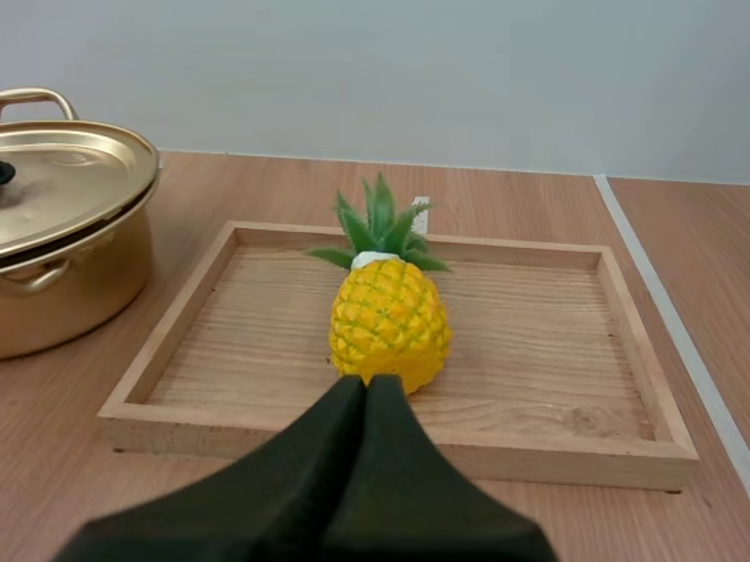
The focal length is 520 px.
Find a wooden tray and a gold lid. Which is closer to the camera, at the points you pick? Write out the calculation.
Wooden tray: pixel (551, 393), depth ≈ 26.2 cm
Gold lid: pixel (81, 170), depth ≈ 29.7 cm
Comparison: 26.2 < 29.7
Answer: wooden tray
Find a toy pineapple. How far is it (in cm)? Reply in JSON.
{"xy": [390, 329], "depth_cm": 21.9}
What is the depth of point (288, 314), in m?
0.298
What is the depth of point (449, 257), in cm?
34.5
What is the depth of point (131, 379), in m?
0.236
